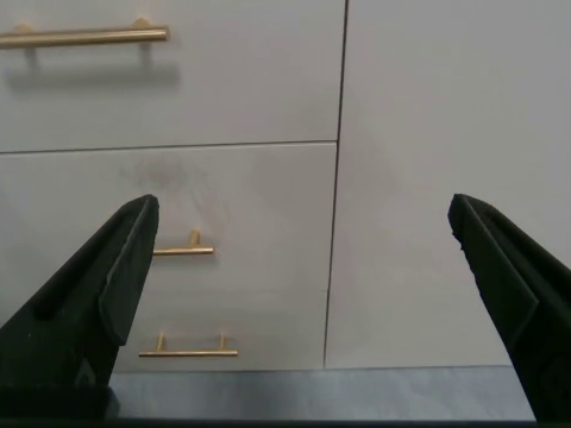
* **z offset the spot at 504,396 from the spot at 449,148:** 33 centimetres
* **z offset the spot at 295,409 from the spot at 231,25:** 41 centimetres
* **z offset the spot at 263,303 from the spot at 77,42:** 26 centimetres
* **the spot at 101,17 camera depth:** 27 centimetres
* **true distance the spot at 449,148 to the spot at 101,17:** 30 centimetres
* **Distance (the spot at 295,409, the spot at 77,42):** 65 centimetres
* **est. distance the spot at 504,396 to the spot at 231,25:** 74 centimetres
